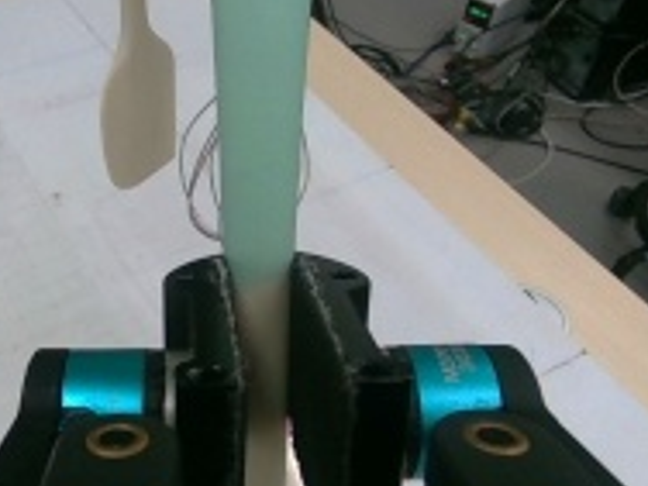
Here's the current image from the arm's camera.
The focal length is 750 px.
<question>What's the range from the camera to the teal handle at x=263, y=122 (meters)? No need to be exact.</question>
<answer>0.09</answer>
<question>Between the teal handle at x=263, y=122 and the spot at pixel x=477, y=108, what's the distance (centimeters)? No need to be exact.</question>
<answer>168</answer>
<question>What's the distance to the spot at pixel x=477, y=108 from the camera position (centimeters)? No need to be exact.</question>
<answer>171</answer>
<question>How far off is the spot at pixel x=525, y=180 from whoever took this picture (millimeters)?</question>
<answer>1624</answer>
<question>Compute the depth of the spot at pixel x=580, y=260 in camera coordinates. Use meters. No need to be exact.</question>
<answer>0.59</answer>
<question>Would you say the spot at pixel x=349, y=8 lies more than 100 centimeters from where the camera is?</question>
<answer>Yes</answer>
